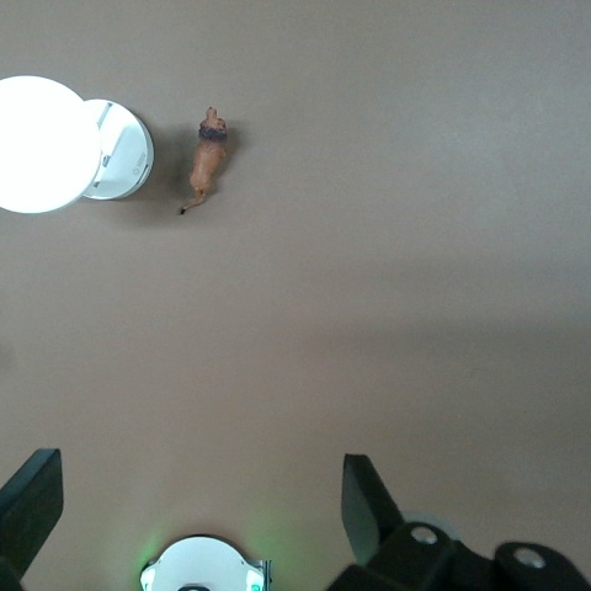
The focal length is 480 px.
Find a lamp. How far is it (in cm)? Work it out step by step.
Pixel: (38, 148)
Endpoints: (54, 81), (54, 208)
Span in pixels = 208 − 81 = 127 px
True span ≈ 10.8 cm
Distance = focal length × true span / span in pixels = 480 × 10.8 / 127 = 40.8 cm
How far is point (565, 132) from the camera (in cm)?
58.4
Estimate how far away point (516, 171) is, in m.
0.60
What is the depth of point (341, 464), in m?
0.69
